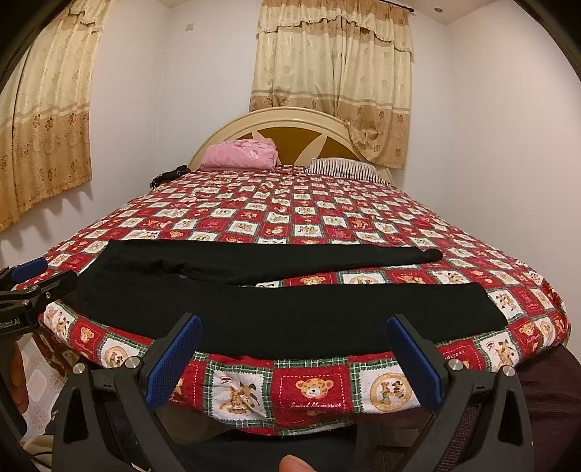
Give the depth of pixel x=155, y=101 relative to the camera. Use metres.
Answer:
1.68 m.
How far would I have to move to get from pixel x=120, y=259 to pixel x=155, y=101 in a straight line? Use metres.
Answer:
2.32 m.
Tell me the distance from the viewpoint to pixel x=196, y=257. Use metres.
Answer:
0.45 m.
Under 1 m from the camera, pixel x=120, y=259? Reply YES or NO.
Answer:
YES.
